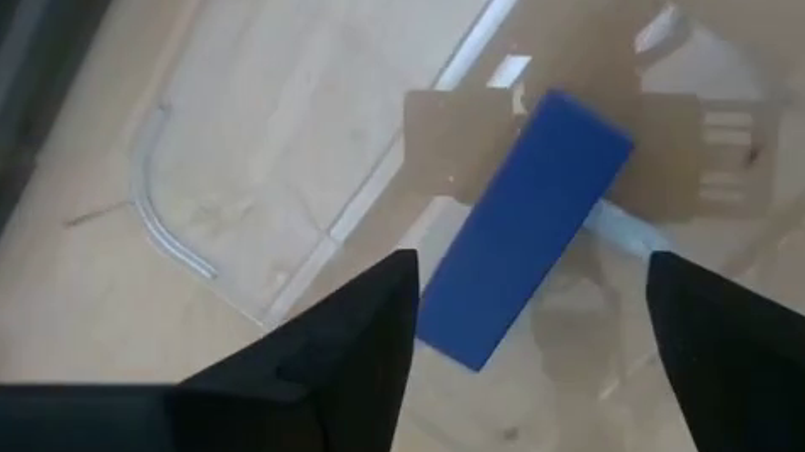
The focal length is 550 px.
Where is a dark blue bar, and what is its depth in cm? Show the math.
Pixel: (521, 224)
Endpoints: (475, 206), (558, 258)
Apparent span = sqrt((558 - 475)^2 + (258 - 206)^2) = 98 px
Real span ≈ 2.4 cm
Depth = focal length * real span / apparent span = 550 * 2.4 / 98 = 13.5 cm
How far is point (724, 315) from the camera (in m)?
0.078
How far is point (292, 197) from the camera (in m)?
0.160
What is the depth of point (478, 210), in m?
0.133
